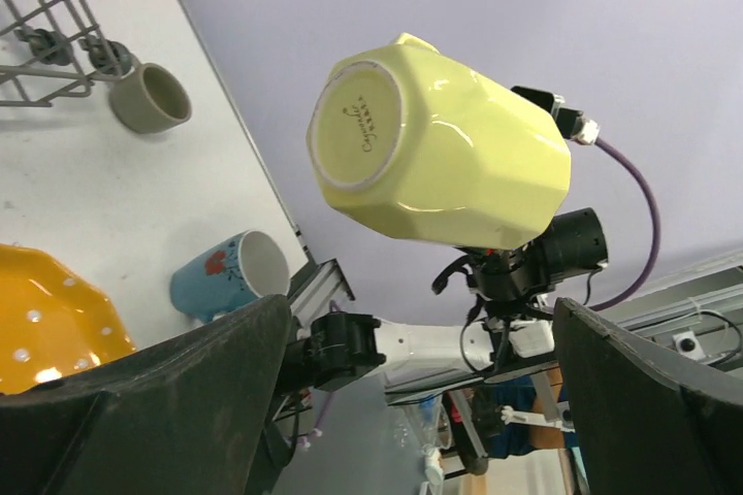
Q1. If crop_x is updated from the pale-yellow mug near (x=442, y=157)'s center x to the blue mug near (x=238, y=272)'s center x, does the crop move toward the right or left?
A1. Left.

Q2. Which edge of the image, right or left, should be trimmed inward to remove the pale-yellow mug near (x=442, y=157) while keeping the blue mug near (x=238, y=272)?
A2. Right.

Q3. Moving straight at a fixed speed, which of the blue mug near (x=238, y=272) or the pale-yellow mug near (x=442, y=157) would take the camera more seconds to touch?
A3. The blue mug.

